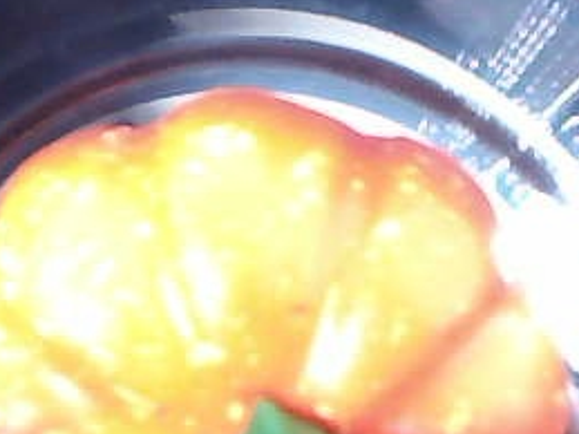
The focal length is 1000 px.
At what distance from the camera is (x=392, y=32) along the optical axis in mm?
176

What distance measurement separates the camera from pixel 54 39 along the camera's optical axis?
0.173 meters

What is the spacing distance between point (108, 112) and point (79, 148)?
7.2 cm

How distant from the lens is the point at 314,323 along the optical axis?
101mm

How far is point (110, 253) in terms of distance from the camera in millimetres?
103

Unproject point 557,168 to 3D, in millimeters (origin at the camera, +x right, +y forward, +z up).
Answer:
(46, 176, 8)

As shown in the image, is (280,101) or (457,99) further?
(457,99)

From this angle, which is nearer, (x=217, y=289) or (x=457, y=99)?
(x=217, y=289)

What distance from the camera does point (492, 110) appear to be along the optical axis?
6.97 inches

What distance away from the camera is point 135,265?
0.334 feet

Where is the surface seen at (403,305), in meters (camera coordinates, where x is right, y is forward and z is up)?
(0.012, 0.103, -0.009)

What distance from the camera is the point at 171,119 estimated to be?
4.43 inches

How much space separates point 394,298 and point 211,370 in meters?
0.020

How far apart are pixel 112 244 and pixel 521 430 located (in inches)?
1.84

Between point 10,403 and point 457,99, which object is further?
point 457,99

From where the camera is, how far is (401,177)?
0.112 m

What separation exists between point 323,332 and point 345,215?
0.012 meters

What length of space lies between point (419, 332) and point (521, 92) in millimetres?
83

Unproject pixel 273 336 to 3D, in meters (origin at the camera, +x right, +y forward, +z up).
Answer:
(-0.002, 0.099, -0.012)

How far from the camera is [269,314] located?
0.325 feet
